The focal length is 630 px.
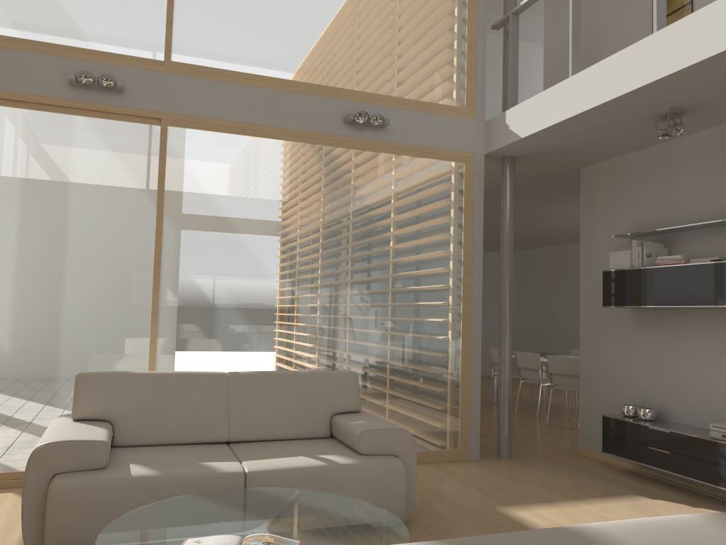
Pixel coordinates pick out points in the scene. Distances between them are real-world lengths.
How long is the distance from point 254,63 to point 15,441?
10.7 ft

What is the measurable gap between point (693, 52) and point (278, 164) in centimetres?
294

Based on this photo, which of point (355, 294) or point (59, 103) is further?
point (355, 294)

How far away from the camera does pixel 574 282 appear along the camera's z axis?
11.8 metres

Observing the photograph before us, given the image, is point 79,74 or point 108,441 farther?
point 79,74

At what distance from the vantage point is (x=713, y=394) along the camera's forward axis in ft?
15.1

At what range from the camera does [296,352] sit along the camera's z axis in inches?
195

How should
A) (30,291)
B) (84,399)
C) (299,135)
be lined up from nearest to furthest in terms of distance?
(84,399)
(30,291)
(299,135)

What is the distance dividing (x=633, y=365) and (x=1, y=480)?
192 inches

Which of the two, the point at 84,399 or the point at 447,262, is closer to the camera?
the point at 84,399

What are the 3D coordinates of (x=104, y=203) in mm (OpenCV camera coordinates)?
(-1872, -501, 4554)

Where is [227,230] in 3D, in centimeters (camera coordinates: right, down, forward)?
(-104, -32, 483)

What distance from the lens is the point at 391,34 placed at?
17.7ft

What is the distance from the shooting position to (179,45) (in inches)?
188

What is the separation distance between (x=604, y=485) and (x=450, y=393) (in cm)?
138

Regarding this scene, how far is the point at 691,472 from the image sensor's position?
14.4ft

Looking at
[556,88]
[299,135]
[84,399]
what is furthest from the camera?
[299,135]

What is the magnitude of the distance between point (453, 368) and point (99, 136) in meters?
3.37

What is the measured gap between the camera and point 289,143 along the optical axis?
5.04 meters

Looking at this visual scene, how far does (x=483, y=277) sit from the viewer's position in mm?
13702

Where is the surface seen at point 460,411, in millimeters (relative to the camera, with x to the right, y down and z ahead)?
(843, 1199, 5439)

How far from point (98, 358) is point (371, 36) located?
3369 millimetres

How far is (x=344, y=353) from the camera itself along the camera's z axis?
510 cm
